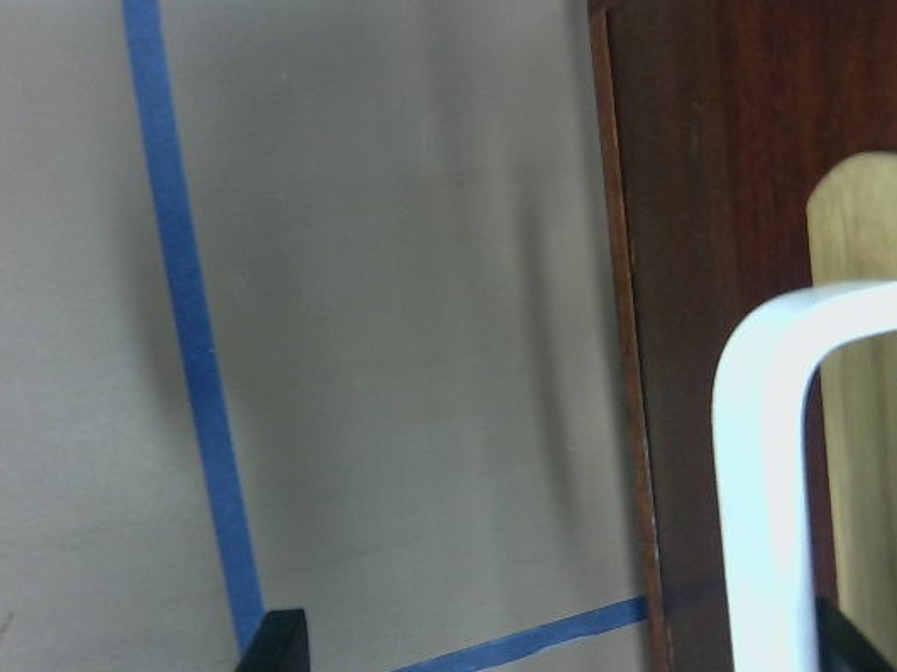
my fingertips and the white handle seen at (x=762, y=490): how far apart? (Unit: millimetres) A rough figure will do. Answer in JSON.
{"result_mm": 55}
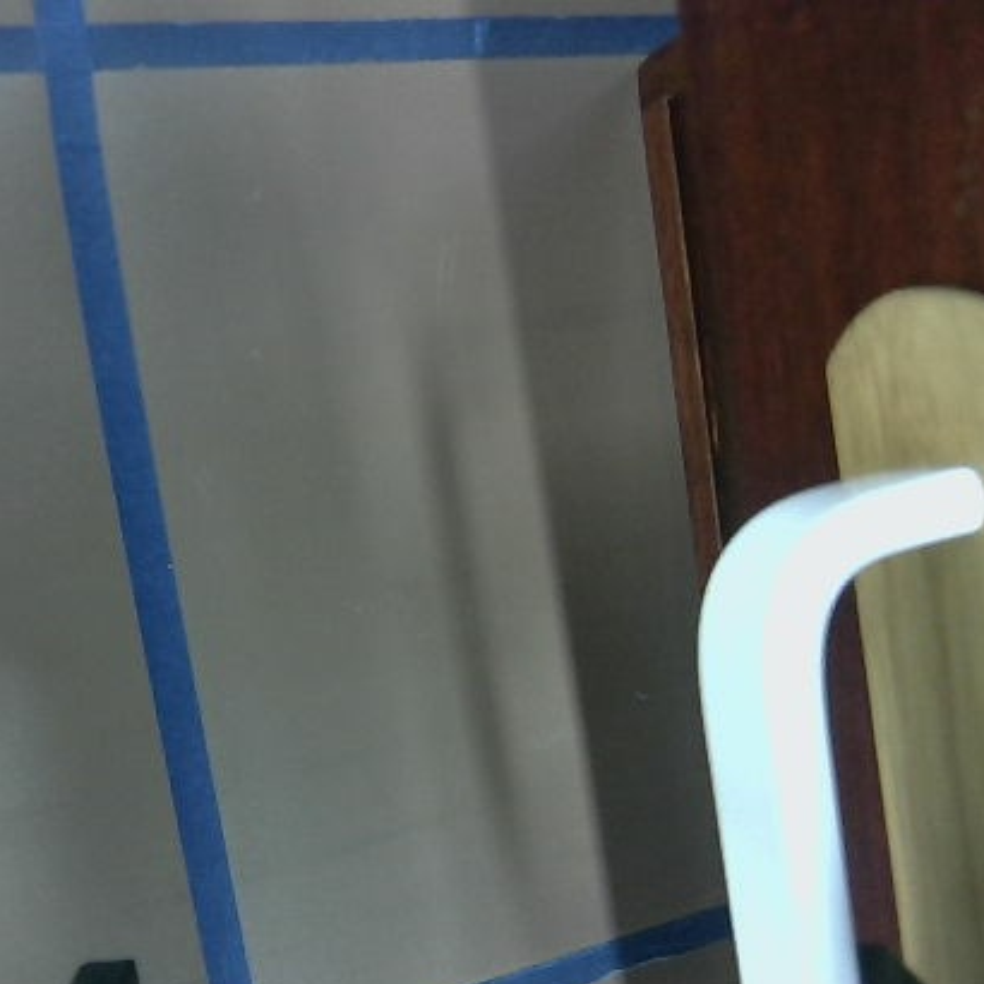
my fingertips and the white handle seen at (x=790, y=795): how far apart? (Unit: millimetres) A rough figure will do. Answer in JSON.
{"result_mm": 56}
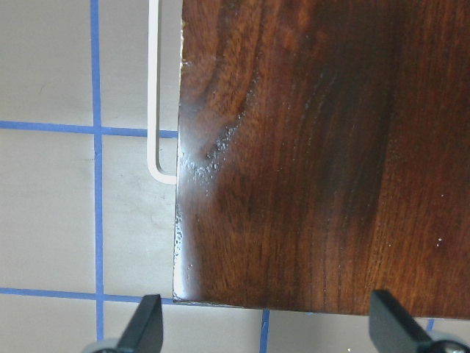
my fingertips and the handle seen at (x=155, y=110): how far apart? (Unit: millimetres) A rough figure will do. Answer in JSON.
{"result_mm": 208}
